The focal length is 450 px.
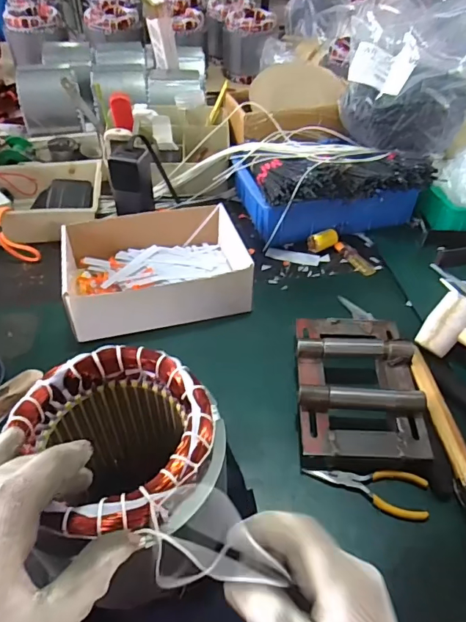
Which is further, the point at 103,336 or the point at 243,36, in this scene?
the point at 243,36

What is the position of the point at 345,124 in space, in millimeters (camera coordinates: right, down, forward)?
(214, -356, 853)

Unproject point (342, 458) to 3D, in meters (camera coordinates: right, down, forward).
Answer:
(0.114, 0.153, 0.468)

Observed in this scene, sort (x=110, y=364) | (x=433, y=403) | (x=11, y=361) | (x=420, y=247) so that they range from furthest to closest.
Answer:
(x=420, y=247) > (x=11, y=361) > (x=433, y=403) > (x=110, y=364)

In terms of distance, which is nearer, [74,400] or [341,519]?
[74,400]

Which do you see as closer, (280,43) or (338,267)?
(338,267)

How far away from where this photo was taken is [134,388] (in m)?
0.371

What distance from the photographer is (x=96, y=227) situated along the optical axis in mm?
698

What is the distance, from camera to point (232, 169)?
808mm

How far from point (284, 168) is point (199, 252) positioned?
0.198 metres

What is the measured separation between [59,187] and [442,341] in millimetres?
664

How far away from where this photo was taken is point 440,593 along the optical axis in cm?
40.0

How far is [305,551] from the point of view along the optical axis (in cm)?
23.9

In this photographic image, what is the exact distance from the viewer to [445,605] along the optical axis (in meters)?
0.395

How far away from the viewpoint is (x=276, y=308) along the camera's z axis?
2.151ft

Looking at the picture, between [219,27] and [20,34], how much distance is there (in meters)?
0.581

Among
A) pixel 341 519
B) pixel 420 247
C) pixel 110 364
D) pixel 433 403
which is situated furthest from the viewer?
pixel 420 247

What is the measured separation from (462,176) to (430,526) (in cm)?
56.6

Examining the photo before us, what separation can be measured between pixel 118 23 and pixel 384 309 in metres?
1.139

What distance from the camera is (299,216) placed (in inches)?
30.00

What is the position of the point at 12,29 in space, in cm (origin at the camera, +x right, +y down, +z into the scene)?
(-59.3, -75.7, 123.5)

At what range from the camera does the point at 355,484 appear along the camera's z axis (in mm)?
452

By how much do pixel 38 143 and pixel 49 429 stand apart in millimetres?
778
